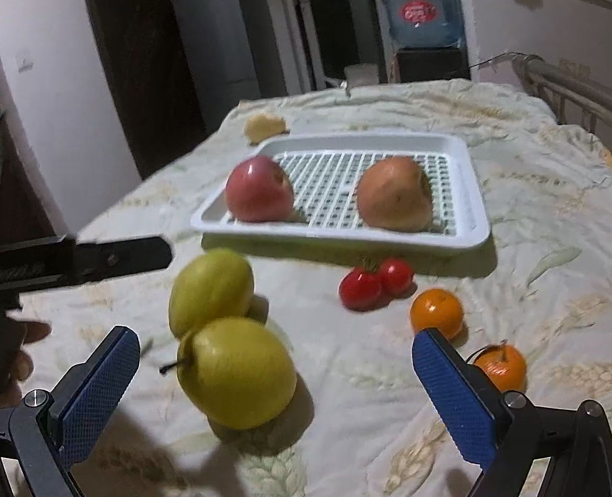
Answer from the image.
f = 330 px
**Question:** Determine whether point x=385, y=73 is located at a distance greater than 550 cm from the camera.
**Answer:** no

**Question:** Tell me how far into the scene point x=72, y=220 sits, measured from the camera. Use a full sentence.
**Answer:** The distance between the lens and point x=72, y=220 is 134.5 cm.

**Question:** please estimate depth for point x=412, y=66
Use a full sentence.
**Answer:** Looking through the camera, point x=412, y=66 is about 88.3 cm away.

**Question:** Between point x=270, y=297 and point x=242, y=14, how much farther out is the latter? Use a full sentence.
**Answer:** In this image, point x=242, y=14 is behind point x=270, y=297 by roughly 138.3 cm.

**Question:** How far is point x=270, y=297 from point x=72, y=220? Use a full sentence.
**Answer:** Going straight from point x=270, y=297 to point x=72, y=220 covers 157.3 cm.

**Question:** Work out which of point x=318, y=486 and point x=520, y=317 is closer to the camera. Use a full sentence.
**Answer:** Of point x=318, y=486 and point x=520, y=317, the shallower in depth is point x=318, y=486.

